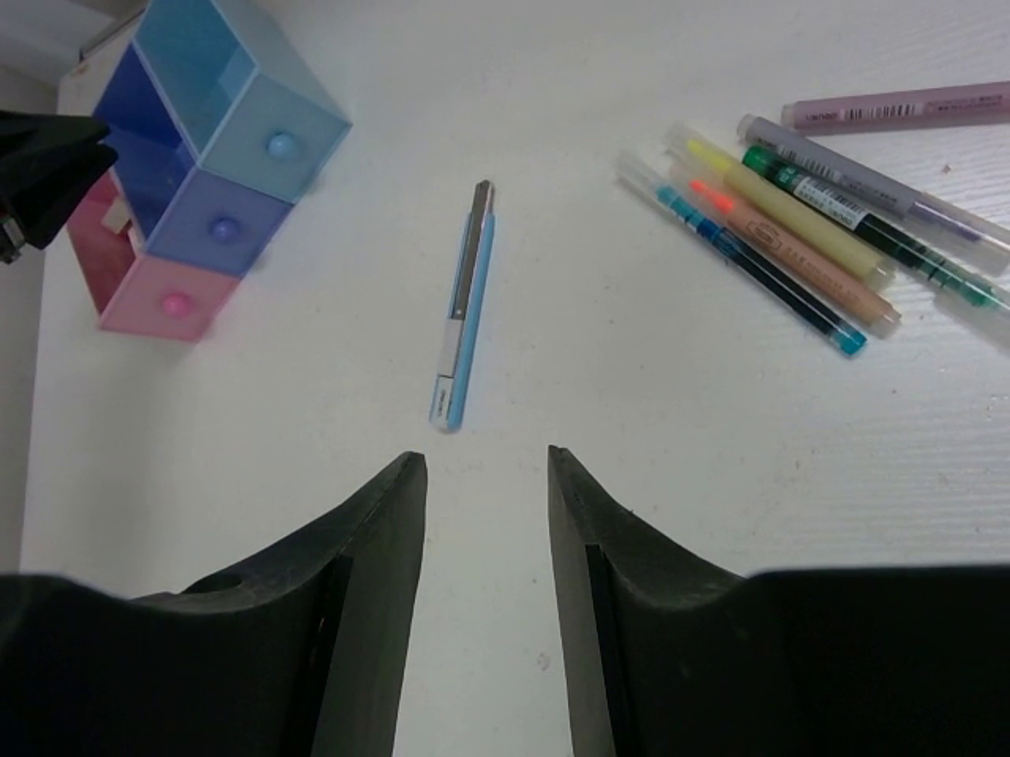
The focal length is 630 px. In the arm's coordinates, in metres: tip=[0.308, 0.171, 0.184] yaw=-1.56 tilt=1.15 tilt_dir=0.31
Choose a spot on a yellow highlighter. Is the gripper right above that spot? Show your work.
Yellow highlighter: pixel (685, 142)
Spot straight below the gripper: (693, 479)
Offset right in the image ≈ 0.010 m
Offset up in the image ≈ 0.158 m
Image right, in the arm's axes = (cos(yaw), sin(yaw)) = (cos(-1.56), sin(-1.56)) = (0.011, -1.000)
Image up, in the arm's axes = (-sin(yaw), cos(yaw)) = (1.000, 0.011)
Move = offset right × image right + offset up × image up = 0.010 × (0.011, -1.000) + 0.158 × (1.000, 0.011) = (0.158, -0.008) m
Target = tip + move = (0.308, 0.171) + (0.158, -0.008) = (0.466, 0.163) m
Length of the move = √(0.158² + (-0.008)²) = 0.158 m
Lined up (within 0.02 m)? 0.158 ≥ 0.02, so no
